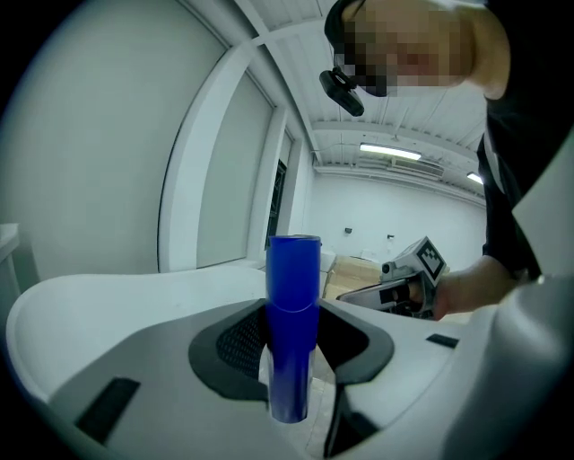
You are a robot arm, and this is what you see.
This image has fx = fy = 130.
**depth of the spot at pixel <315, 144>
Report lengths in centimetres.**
244.7 cm.

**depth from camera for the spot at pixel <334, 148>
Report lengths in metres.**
2.723 m.

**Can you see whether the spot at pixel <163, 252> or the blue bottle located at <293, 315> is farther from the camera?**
The spot at pixel <163, 252>.

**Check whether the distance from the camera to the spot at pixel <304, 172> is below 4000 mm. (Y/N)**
Y.

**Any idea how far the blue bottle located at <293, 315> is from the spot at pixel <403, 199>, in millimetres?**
4055 mm.

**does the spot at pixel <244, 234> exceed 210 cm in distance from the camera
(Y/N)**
N.

